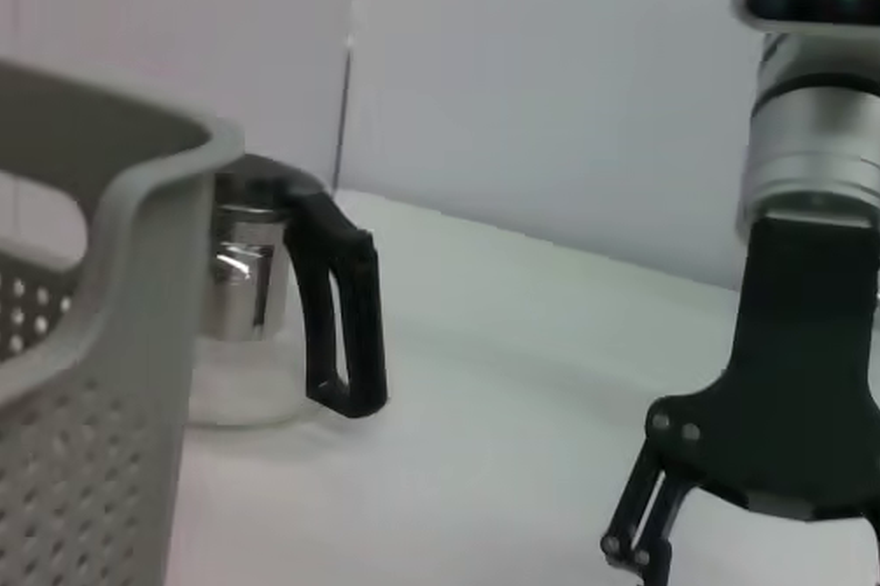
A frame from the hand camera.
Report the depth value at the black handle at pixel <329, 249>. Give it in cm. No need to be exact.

49 centimetres

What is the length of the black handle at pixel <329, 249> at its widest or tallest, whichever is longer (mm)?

109 millimetres

